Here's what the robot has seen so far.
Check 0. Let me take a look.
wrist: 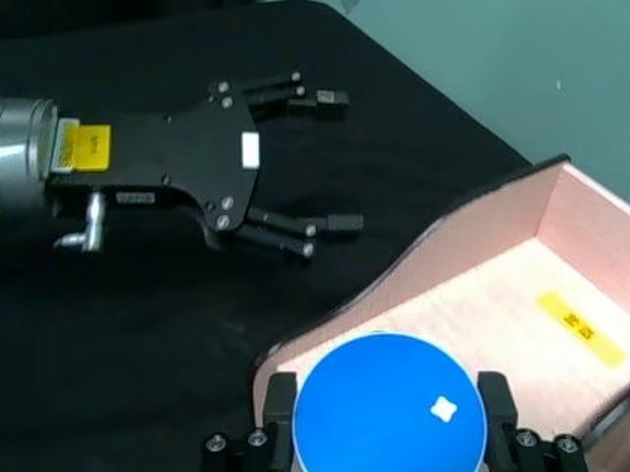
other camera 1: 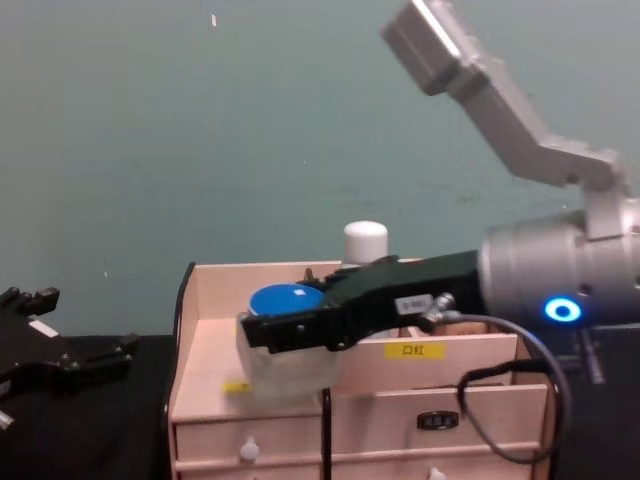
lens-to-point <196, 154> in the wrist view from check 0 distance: 295 mm
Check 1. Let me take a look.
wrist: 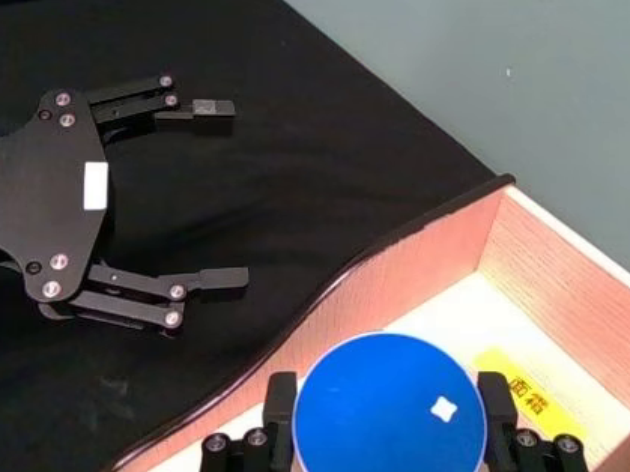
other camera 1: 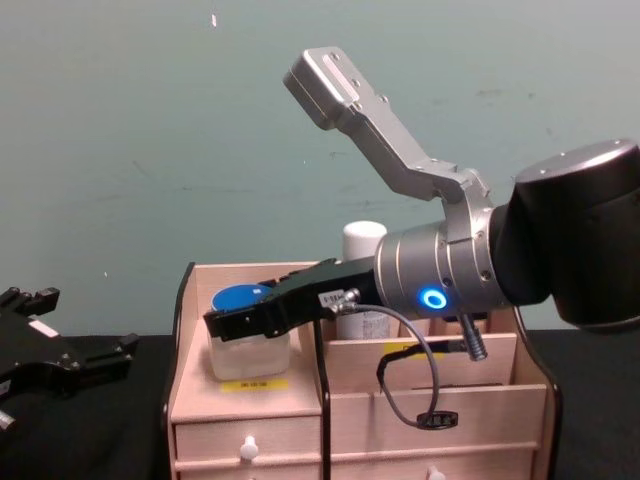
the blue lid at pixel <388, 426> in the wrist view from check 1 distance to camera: 139 mm
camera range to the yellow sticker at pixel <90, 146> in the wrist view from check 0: 288 mm
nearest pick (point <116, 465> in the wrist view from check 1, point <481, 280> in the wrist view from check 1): Point <116, 465> in the wrist view from check 1
